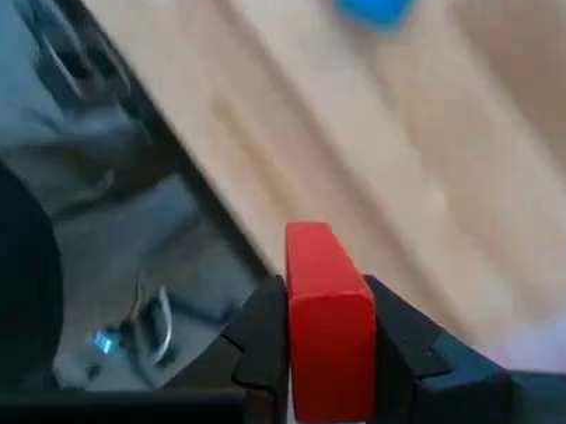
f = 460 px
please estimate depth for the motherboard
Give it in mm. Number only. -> not found
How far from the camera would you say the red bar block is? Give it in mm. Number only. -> 80
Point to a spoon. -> not found
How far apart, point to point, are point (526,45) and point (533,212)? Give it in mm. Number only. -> 84
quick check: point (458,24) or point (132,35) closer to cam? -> point (458,24)
